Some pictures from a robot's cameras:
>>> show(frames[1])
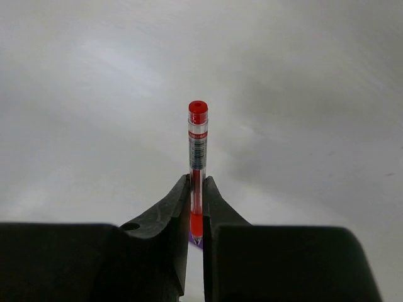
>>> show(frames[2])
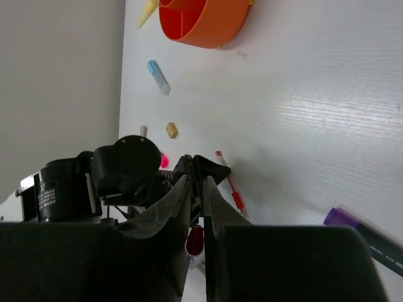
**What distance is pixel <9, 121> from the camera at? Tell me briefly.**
That's 71.7 centimetres.

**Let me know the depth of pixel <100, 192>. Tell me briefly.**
Roughly 28.8 centimetres.

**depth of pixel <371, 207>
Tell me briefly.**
27.4 centimetres or so.

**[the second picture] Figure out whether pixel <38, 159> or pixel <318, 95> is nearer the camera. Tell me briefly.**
Pretty sure it's pixel <318, 95>.

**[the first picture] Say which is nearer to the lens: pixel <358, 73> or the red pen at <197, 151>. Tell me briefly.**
The red pen at <197, 151>, by the look of it.

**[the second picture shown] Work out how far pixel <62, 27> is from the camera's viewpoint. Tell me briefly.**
Maybe 73.8 centimetres.

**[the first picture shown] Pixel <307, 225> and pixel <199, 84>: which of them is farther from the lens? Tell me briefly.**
Pixel <307, 225> is further away.

